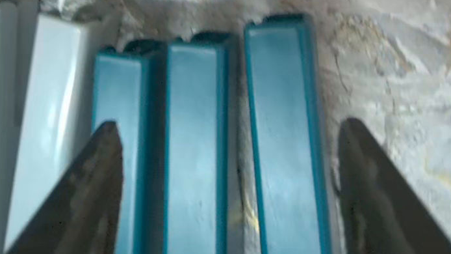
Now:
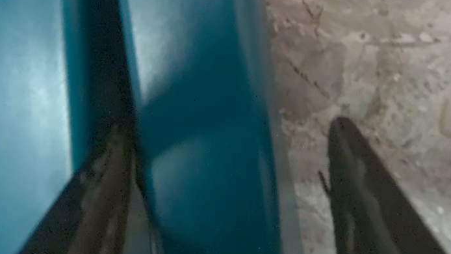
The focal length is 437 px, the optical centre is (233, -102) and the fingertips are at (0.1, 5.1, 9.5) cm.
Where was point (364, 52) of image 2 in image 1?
[377, 115]
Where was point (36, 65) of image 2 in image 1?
[201, 102]
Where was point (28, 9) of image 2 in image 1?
[200, 71]
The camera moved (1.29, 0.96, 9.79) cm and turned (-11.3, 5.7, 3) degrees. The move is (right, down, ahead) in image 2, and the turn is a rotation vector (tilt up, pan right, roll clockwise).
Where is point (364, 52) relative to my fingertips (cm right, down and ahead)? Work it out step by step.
Same point in image 1: (377, 115)
Lens distortion: small, but non-square pixels can throw off triangulation
Depth by eye ≈ 11.2 cm
Right of the camera ≈ 3.4 cm
Down from the camera ≈ 3.7 cm
Offset = (right, down, depth) − fingertips = (3.4, 3.7, 11.2) − (0.1, 5.1, 9.5) = (3.3, -1.4, 1.7) cm
If I closed now, would that point be between the fingertips? no
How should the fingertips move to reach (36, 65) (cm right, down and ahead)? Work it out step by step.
Same point in image 1: (201, 102)
Lens distortion: small
With the camera's turn undone = (201, 102) rotated by (11.3, -5.7, -3) degrees = (168, 9)
Shift in x = 168 − 36 = 132 px
Pixels from centre = 168 − 233 = -65 px
Depth = (focal length × move right − pixels from centre × move ahead) ÷ shift = (437 × 1.29 − (-65) × 9.79) ÷ 132 = (563.73 − (-636.35)) ÷ 132 = 1200.08 ÷ 132 = 9.1 cm
Right of the camera ≈ -4.1 cm
Down from the camera ≈ 3.2 cm
Offset = (right, down, depth) − fingertips = (-4.1, 3.2, 9.1) − (0.1, 5.1, 9.5) = (-4.2, -1.9, -0.4) cm
If I closed now, would that point be between the fingertips? no
